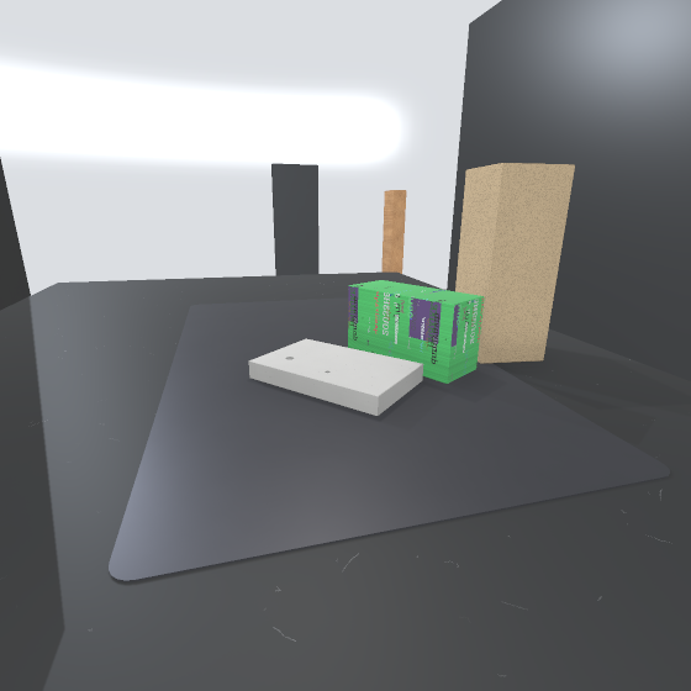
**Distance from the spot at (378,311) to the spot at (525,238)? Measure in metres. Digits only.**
0.166

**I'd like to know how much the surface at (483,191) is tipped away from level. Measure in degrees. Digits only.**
90

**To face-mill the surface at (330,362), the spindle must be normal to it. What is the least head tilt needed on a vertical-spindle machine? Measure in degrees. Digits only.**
0

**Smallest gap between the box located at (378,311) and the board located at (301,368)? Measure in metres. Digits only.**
0.010

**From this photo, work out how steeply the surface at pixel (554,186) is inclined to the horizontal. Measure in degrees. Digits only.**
90

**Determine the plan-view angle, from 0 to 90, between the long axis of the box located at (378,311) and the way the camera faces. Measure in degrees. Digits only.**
45

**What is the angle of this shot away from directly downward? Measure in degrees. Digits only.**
72

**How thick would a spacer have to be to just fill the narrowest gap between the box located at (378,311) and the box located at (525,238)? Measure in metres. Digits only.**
0.019

